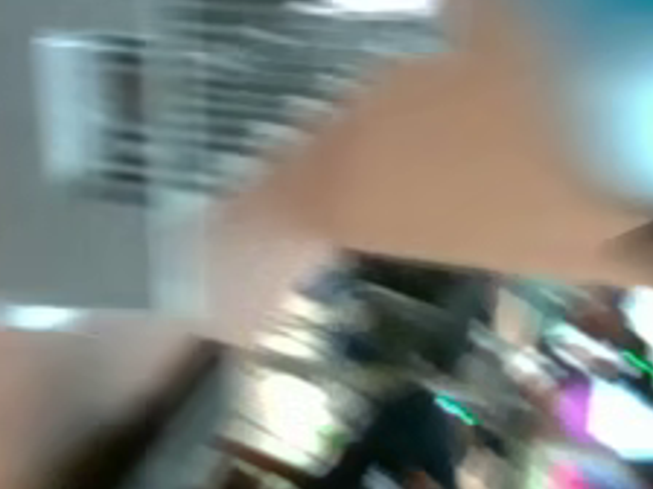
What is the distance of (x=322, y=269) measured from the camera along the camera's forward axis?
0.93 meters

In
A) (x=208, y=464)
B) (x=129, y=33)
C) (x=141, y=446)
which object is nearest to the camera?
(x=129, y=33)

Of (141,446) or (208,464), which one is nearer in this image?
(141,446)

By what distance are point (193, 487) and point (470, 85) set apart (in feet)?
1.56

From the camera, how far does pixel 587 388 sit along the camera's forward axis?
291.5cm

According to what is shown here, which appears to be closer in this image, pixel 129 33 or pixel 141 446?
pixel 129 33

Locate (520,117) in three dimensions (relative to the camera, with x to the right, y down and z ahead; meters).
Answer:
(0.179, -0.119, 0.902)

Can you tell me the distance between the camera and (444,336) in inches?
119.62

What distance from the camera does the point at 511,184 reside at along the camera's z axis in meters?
0.93

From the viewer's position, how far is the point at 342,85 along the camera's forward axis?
56.1 cm

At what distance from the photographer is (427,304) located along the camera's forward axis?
308.0cm

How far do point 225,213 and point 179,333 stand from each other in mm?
94

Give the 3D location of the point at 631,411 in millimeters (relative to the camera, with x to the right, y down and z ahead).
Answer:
(881, 486, 2866)

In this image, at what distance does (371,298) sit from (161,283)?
279.1cm

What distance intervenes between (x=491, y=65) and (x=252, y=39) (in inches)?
14.72

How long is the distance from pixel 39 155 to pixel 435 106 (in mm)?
618

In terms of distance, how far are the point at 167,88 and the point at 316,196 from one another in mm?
544

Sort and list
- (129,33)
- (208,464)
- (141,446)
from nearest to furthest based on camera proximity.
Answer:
(129,33) → (141,446) → (208,464)

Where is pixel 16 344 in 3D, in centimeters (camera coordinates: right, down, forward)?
(-14.6, 4.7, 43.7)

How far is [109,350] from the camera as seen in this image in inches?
20.81

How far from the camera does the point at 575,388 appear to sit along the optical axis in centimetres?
292.1

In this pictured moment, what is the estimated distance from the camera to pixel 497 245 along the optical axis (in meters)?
0.95
